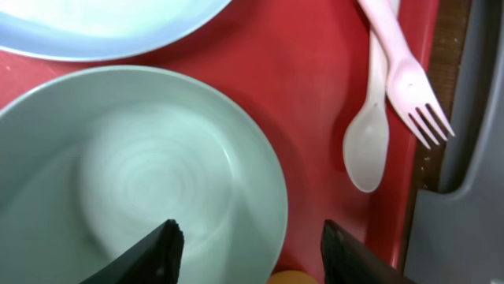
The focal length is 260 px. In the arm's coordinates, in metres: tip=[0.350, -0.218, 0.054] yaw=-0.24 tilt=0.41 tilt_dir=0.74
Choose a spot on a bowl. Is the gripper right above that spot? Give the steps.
Bowl: pixel (134, 151)
Spot straight below the gripper: (229, 190)
Error right in the picture: about -0.050 m
Error up in the picture: about 0.023 m
Picture right, in the arm's axes = (cos(yaw), sin(yaw)) = (cos(-0.24), sin(-0.24)) = (0.971, -0.238)
Picture up, in the arm's axes = (-sin(yaw), cos(yaw)) = (0.238, 0.971)
Move = error right * picture right + error up * picture up = -0.050 * (0.971, -0.238) + 0.023 * (0.238, 0.971) = (-0.043, 0.034) m
Goal = tip + move = (0.350, -0.218) + (-0.043, 0.034) = (0.307, -0.184) m
Distance to move = sqrt((-0.043)^2 + 0.034^2) = 0.055 m
Lined up (within 0.02 m)? 0.055 >= 0.02, so no
